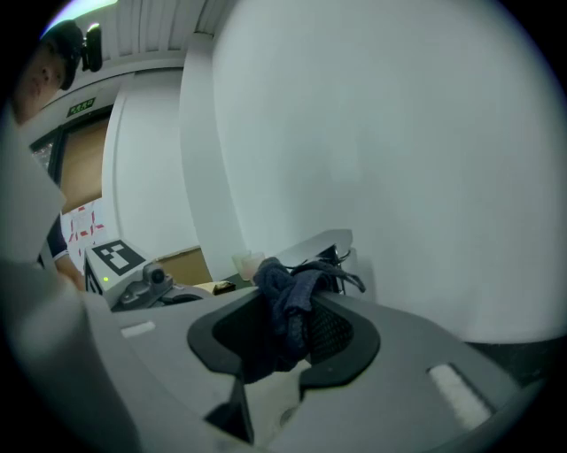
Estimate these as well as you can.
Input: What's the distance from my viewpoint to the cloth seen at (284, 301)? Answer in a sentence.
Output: The distance between the lens and the cloth seen at (284, 301) is 8.8cm.
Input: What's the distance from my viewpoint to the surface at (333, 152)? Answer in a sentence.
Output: The distance between the lens and the surface at (333, 152) is 19.3cm.
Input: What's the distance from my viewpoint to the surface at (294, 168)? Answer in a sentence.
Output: The distance between the lens and the surface at (294, 168) is 26.1cm.
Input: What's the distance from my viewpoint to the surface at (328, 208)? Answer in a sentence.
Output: The distance between the lens and the surface at (328, 208) is 22.9cm.
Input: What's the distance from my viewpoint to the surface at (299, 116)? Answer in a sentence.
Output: The distance between the lens and the surface at (299, 116) is 21.7cm.
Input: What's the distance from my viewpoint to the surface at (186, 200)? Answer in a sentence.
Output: The distance between the lens and the surface at (186, 200) is 71.2cm.
